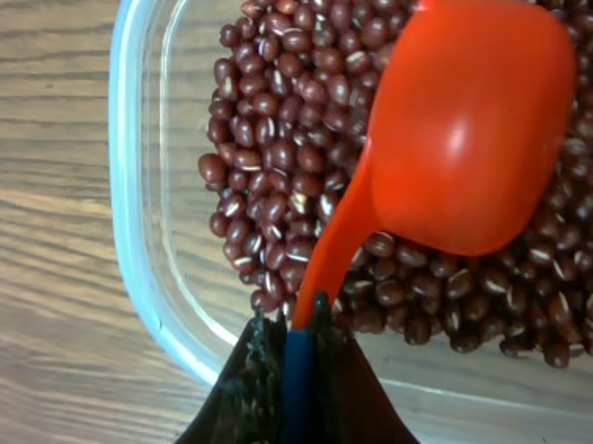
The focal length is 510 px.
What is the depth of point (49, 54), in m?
0.200
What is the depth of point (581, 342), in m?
0.117
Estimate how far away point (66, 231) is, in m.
0.210
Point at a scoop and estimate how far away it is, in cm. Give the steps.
Pixel: (471, 105)
Opposite edges: (364, 147), (531, 212)
Apparent size = √((531 - 364)² + (212 - 147)²) = 179 px
Physical size ≈ 3.9 cm
Depth = focal length × physical size / apparent size = 510 × 3.9 / 179 = 11.1 cm
